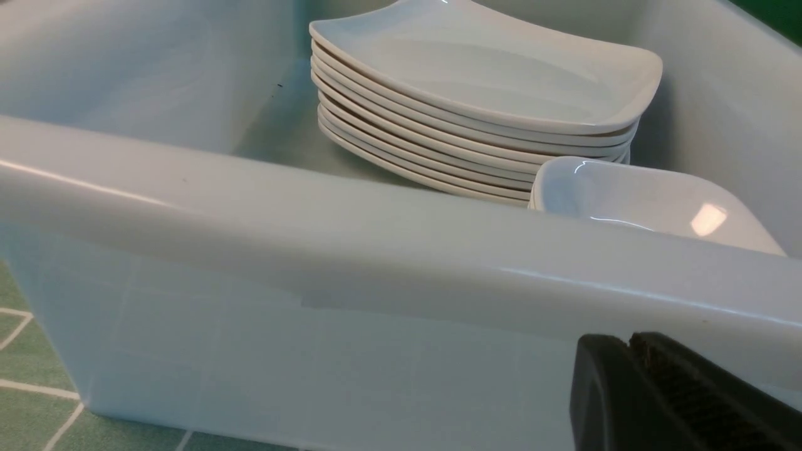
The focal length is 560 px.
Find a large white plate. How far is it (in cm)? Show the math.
Location: (522, 76)
Opposite edges: (332, 20), (645, 108)
Size in pixels = sqrt((645 - 332)^2 + (108 - 20)^2) = 325 px
Actual size: about 24.9 cm
Depth = focal length * actual size / size in pixels = 560 * 24.9 / 325 = 42.9 cm
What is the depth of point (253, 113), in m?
0.474
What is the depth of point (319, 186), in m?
0.148
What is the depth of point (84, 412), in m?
0.249
